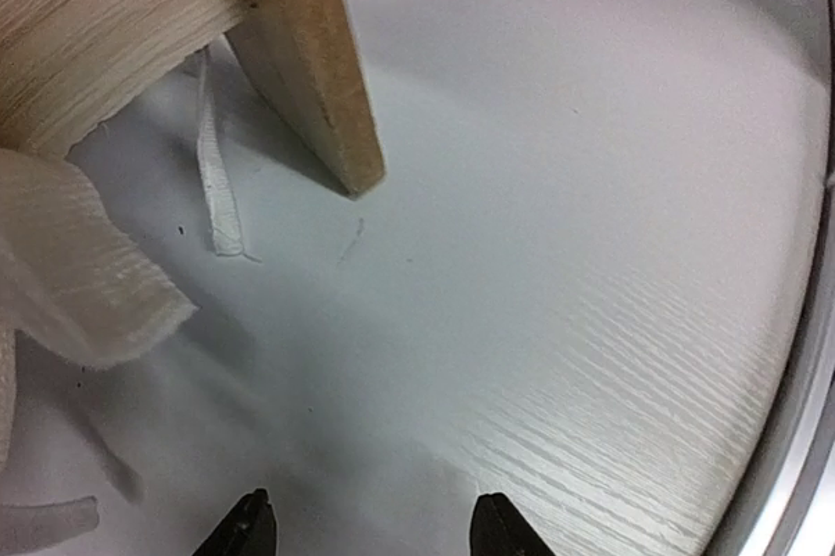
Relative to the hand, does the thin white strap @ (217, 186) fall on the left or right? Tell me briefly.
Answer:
That's left.
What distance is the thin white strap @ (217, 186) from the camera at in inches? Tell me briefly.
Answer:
Maybe 6.5 inches.
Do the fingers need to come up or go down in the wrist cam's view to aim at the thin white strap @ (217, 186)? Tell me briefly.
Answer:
Up, in the camera frame.
